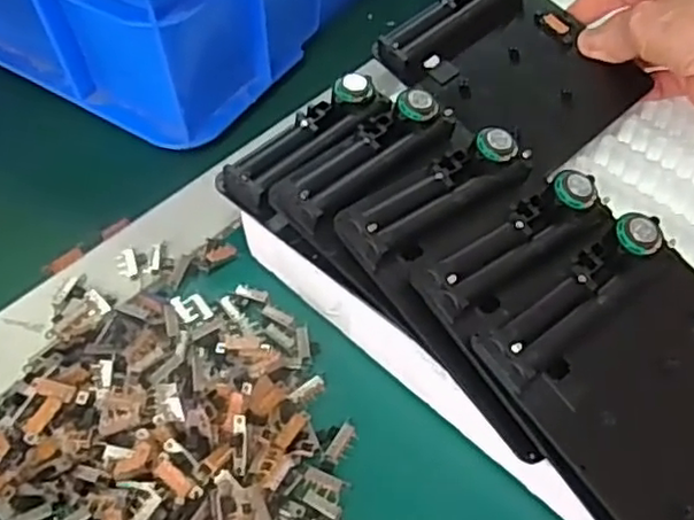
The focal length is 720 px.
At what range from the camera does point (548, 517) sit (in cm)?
29.9

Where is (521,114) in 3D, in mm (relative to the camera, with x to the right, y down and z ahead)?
(100, -83, 394)

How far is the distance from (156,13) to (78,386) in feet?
0.57

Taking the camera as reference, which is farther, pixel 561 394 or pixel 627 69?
pixel 627 69

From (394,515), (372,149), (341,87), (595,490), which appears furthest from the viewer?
(341,87)

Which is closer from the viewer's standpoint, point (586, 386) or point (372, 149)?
point (586, 386)

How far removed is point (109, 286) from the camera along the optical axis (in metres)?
0.38

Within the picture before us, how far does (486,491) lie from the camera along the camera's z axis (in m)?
0.31

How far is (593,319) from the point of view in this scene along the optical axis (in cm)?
28.3

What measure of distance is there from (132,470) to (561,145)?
10.35 inches

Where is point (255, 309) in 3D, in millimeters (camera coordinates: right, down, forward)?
(-42, 23, 364)

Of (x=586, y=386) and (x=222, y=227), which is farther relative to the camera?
(x=222, y=227)

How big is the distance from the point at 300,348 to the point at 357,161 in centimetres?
9.3

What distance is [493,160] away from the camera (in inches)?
13.09

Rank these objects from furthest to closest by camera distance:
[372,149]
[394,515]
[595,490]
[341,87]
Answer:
[341,87] → [372,149] → [394,515] → [595,490]

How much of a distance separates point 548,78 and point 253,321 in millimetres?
215

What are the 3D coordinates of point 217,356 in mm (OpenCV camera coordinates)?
(-56, 43, 343)

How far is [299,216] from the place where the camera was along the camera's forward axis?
0.33 m

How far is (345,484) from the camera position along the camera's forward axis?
0.31 m

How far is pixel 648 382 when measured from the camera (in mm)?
273

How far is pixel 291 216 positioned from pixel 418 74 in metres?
0.14

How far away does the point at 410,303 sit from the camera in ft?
1.01

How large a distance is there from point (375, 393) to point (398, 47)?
0.20 metres
